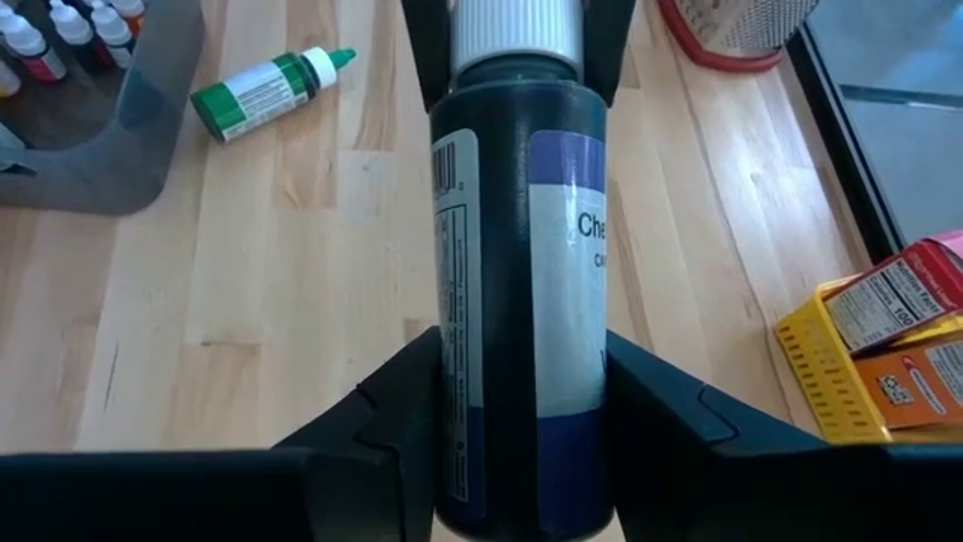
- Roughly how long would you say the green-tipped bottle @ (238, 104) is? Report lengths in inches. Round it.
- approximately 5 in
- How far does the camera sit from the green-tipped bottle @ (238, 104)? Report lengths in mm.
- approximately 324 mm
